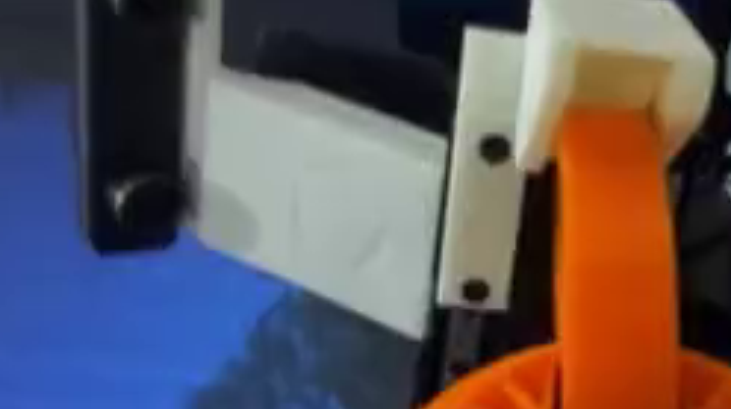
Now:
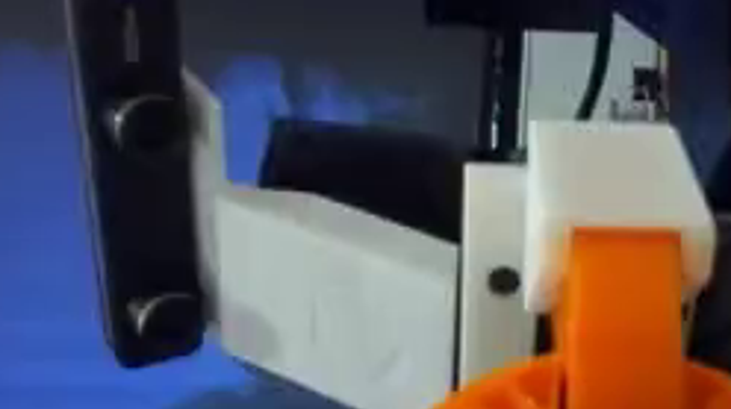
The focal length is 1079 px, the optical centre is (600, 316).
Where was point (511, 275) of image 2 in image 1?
[503, 142]
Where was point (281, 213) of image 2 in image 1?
[271, 95]
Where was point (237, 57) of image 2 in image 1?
hidden
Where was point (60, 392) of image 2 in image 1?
out of view
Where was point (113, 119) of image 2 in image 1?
out of view
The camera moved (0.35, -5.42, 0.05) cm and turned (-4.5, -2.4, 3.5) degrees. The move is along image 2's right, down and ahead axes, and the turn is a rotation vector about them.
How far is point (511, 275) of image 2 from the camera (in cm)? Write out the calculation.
In image 1: (503, 142)
Lens distortion: small
Corrected for the turn = (503, 142) rotated by (4.5, 2.4, -3.5) degrees = (534, 59)
Disparity in y = 59 − 275 = -216 px
Pixels from centre = 59 − 316 = -257 px
Depth = (focal length × move down − pixels from centre × move ahead) / disparity = (1079 × (-5.42) − (-257) × 0.05) / (-216) = (-5848.18 − (-12.85)) / (-216) = -5835.33 / (-216) = 27.0 cm
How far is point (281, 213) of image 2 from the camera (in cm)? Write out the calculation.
In image 1: (271, 95)
Lens distortion: small
Corrected for the turn = (271, 95) rotated by (4.5, 2.4, -3.5) degrees = (299, 28)
Disparity in y = 28 − 213 = -185 px
Pixels from centre = 28 − 316 = -288 px
Depth = (focal length × move down − pixels from centre × move ahead) / disparity = (1079 × (-5.42) − (-288) × 0.05) / (-185) = (-5848.18 − (-14.4)) / (-185) = -5833.78 / (-185) = 31.5 cm
